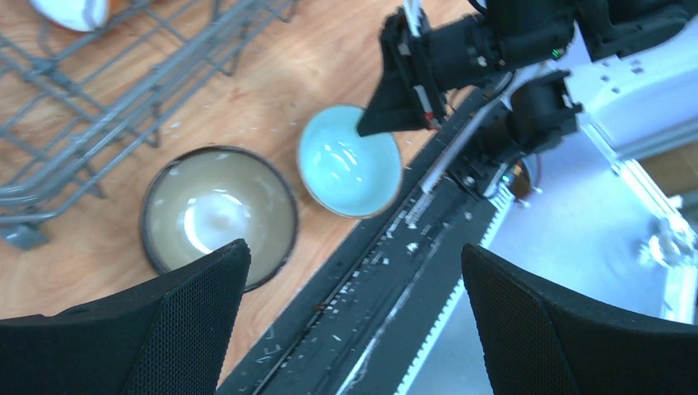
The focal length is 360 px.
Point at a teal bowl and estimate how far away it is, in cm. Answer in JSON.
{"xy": [350, 164], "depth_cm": 39.6}
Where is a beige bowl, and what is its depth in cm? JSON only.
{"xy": [219, 201], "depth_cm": 30.6}
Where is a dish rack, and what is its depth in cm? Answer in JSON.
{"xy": [68, 123], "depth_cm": 31.8}
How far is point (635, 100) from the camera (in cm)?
65.1
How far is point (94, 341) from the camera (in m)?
0.061
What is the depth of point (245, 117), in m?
0.397
